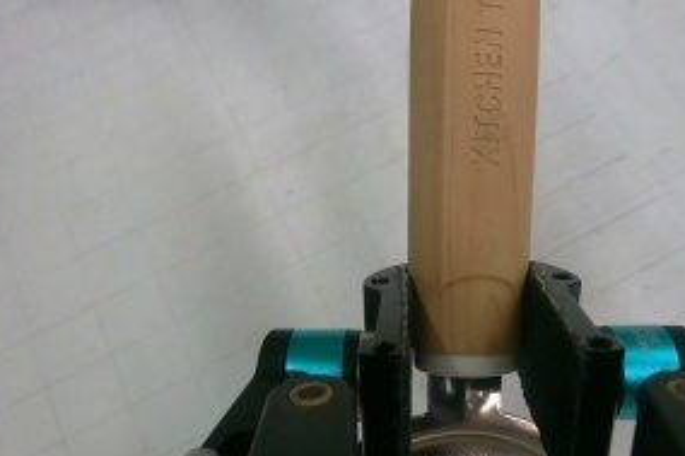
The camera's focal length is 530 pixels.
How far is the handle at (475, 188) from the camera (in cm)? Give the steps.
Physical span: about 2.2 cm
Edges: (412, 188), (532, 189)
Span in pixels = sqrt((532 - 412)^2 + (189 - 188)^2) = 120 px
Depth = focal length * physical span / span in pixels = 530 * 2.2 / 120 = 9.7 cm
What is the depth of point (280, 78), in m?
0.206
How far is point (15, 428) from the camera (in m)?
0.170
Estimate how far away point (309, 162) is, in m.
0.194
